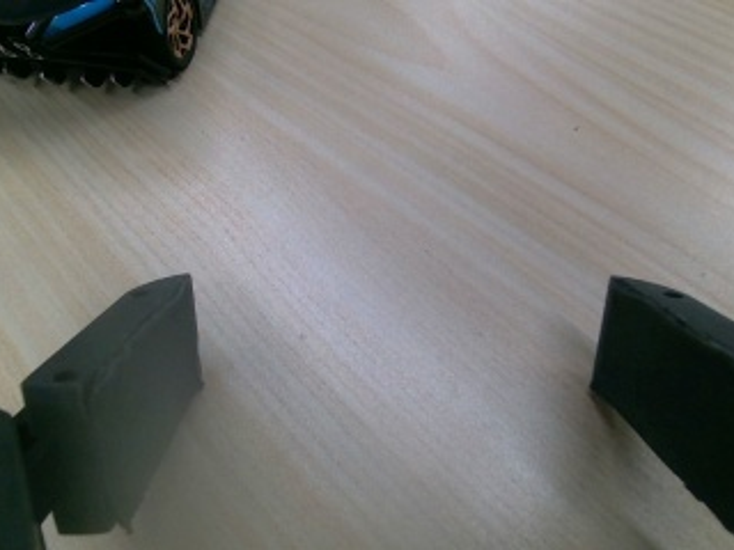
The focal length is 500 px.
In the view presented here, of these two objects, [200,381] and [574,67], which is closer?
[200,381]

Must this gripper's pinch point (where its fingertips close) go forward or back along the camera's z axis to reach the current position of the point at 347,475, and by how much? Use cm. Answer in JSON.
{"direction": "back", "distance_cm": 1.9}

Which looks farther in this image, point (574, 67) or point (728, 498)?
point (574, 67)

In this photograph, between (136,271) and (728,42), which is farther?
(728,42)

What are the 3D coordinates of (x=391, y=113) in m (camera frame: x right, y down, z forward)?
(0.007, -0.045, 0.138)

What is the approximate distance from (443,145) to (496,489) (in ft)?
0.28

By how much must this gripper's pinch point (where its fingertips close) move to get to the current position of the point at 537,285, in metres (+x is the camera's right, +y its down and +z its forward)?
(0.033, -0.004, 0.001)

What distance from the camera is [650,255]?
0.386 ft

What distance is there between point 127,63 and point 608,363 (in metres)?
0.14

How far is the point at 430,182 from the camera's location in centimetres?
12.7

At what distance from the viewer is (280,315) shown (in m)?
0.11

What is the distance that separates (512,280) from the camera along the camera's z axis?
11.4cm

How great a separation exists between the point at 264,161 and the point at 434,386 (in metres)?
0.07

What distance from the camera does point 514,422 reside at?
0.10 m

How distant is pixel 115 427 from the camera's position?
63mm

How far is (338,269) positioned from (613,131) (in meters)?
0.09

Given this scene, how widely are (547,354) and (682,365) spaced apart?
0.117ft

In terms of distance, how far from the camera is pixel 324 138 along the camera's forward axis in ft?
0.44

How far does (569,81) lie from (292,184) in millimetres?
87

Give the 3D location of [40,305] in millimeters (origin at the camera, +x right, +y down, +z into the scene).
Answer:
(-73, 7, 109)

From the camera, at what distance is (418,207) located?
12.3 centimetres

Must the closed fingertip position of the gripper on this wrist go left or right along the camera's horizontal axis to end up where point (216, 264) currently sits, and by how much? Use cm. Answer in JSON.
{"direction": "left", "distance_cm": 4.0}

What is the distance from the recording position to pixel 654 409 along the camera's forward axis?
77 millimetres

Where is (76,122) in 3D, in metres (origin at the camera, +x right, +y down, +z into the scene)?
(-0.081, -0.043, 0.136)

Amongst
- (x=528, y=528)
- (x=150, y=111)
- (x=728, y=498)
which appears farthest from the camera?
(x=150, y=111)

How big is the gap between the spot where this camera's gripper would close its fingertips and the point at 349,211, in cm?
2.6

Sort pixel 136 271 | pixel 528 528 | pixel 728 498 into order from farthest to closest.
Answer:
pixel 136 271, pixel 528 528, pixel 728 498
